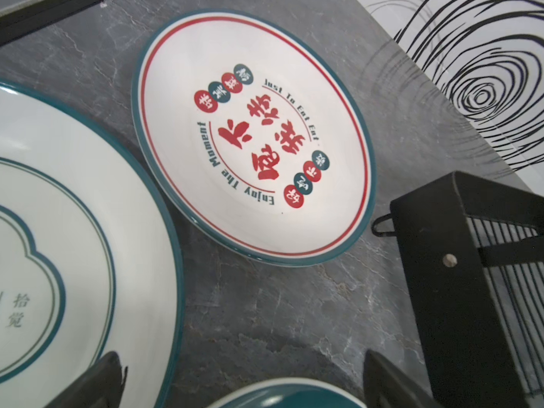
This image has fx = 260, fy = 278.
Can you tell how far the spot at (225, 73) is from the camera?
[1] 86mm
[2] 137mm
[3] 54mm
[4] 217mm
4

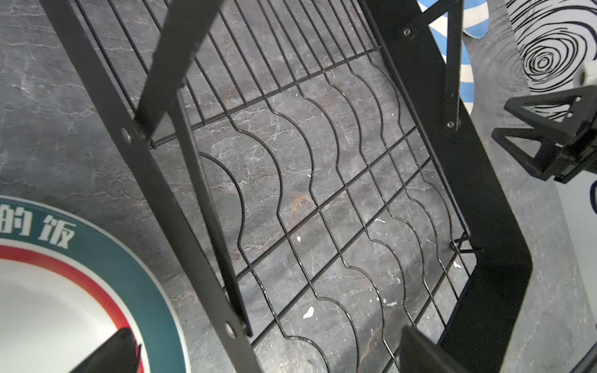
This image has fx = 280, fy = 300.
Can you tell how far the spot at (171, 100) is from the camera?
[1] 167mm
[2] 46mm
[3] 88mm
3

